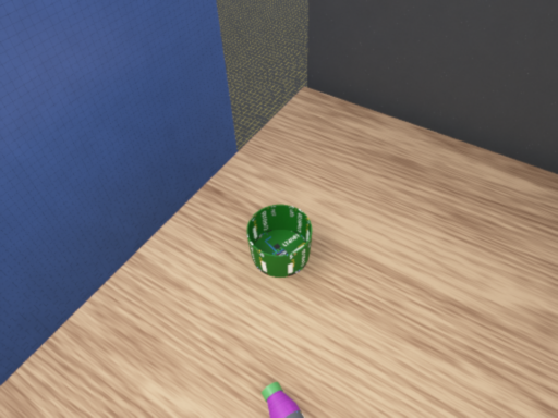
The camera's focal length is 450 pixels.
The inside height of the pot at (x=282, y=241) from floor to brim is 7.0 centimeters.
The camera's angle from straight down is 40°.
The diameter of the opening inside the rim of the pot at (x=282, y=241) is 11.0 centimeters.
